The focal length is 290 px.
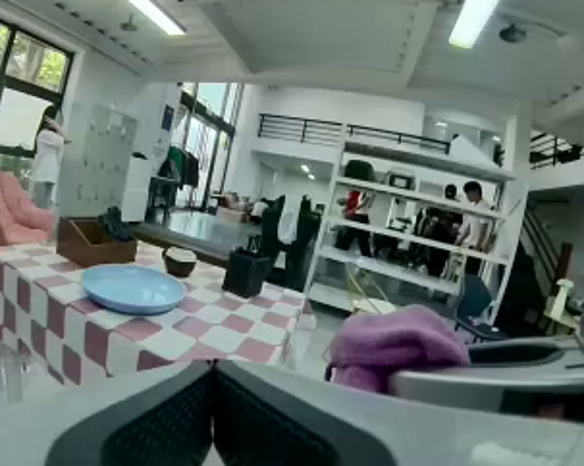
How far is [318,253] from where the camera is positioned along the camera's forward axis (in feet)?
9.907

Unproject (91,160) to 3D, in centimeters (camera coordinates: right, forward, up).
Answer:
(-239.3, 291.5, 89.1)

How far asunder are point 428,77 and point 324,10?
4.967 feet

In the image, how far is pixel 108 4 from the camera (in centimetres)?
226.0

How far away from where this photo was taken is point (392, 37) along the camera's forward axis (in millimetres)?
2601

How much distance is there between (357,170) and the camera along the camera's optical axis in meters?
3.054

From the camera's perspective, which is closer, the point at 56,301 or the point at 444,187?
the point at 56,301

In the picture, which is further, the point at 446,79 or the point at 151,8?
the point at 446,79

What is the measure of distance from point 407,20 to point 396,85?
1.047m

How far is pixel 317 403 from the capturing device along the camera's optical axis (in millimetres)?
75

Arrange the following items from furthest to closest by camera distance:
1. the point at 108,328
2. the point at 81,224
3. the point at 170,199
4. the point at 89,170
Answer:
the point at 170,199 → the point at 89,170 → the point at 81,224 → the point at 108,328

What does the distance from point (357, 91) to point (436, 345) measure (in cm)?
385.0

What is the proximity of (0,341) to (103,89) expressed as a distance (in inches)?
156.61

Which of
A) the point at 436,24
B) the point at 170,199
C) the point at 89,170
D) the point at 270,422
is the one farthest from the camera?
the point at 170,199

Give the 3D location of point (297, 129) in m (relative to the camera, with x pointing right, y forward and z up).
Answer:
(0.147, 5.060, 1.818)

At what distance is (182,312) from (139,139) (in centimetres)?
444.6

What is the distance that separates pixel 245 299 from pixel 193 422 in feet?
2.385

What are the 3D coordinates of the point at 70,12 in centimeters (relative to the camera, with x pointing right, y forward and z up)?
(-250.7, 229.5, 273.6)

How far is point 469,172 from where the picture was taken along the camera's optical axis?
2.983 meters

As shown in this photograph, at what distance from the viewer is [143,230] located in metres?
3.873

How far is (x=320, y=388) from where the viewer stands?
8.6cm

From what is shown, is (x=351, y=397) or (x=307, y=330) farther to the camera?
(x=307, y=330)

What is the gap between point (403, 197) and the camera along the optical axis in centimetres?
301.7
